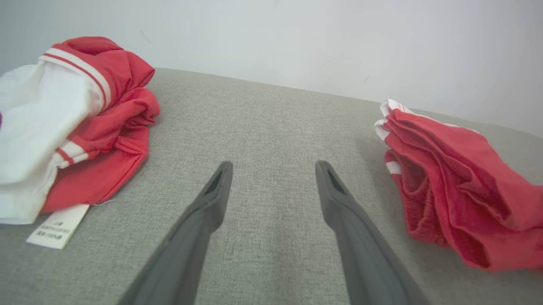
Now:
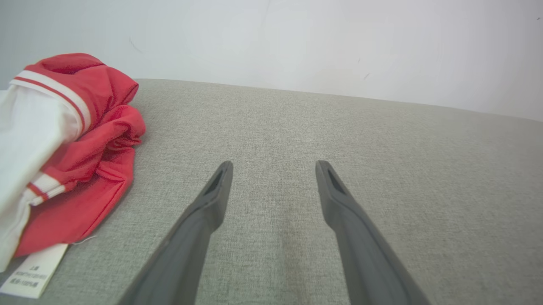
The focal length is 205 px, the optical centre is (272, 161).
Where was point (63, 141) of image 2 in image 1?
[88, 114]
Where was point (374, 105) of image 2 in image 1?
[371, 106]
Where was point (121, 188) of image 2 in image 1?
[139, 160]
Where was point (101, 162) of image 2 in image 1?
[119, 137]
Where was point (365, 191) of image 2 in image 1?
[357, 179]
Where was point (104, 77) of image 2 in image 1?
[125, 60]
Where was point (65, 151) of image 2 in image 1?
[89, 124]
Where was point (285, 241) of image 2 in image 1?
[284, 215]
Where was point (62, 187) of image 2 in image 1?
[86, 154]
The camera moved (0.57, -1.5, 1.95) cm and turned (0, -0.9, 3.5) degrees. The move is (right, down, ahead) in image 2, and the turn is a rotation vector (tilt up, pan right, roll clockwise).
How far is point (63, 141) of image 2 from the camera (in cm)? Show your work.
Same point in image 1: (88, 114)
Lens distortion: too large to triangulate
Estimated depth ≈ 15.1 cm
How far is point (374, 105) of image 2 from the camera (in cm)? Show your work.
Same point in image 1: (371, 106)
Lens distortion: small
Corrected for the turn = (371, 106) rotated by (0, 0.9, -3.5) degrees = (371, 99)
Parallax in y = 99 − 105 = -6 px, too small to triangulate
Estimated depth ≈ 35.5 cm
